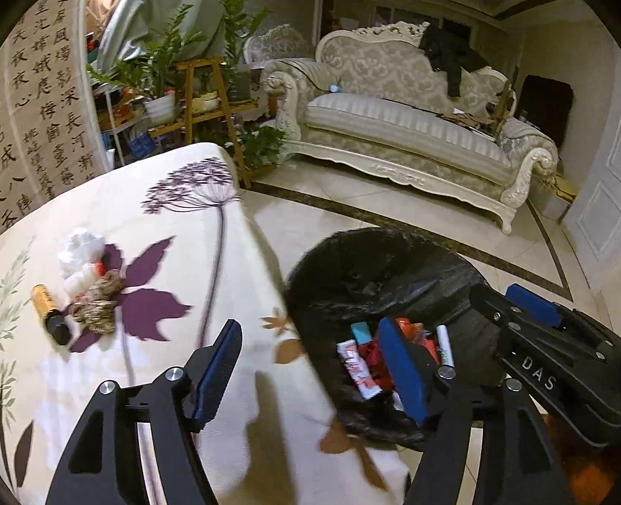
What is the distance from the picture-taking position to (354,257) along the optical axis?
34.7 centimetres

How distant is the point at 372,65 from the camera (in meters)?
1.460

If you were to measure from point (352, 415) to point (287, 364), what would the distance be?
0.098m

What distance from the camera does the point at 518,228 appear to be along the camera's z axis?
1343mm

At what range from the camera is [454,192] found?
129.2cm

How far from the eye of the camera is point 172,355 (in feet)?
0.410

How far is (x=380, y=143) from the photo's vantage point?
1288mm

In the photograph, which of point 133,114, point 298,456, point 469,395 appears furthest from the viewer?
point 133,114

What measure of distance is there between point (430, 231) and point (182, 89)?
148.2 cm

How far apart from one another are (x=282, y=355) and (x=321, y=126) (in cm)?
144.0

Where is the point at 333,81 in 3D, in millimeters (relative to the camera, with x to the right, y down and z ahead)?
(171, -1265, 1537)

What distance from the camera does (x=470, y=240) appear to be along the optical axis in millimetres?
1197

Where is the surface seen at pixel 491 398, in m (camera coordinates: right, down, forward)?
(0.063, 0.050, 0.059)

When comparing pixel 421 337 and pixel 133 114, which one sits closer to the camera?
pixel 421 337

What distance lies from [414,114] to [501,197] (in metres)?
0.718

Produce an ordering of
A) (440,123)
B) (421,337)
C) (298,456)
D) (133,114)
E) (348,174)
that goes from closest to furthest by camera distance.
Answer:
(298,456) < (421,337) < (133,114) < (440,123) < (348,174)

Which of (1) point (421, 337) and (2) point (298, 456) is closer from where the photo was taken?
(2) point (298, 456)

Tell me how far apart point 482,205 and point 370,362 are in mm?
1463

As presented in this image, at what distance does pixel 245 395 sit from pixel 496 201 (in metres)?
1.636

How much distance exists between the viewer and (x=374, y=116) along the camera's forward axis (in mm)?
1195

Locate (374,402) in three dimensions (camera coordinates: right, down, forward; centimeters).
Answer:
(6.8, 15.8, 22.7)

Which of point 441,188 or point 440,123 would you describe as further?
point 441,188

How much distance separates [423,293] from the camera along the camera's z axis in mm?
298
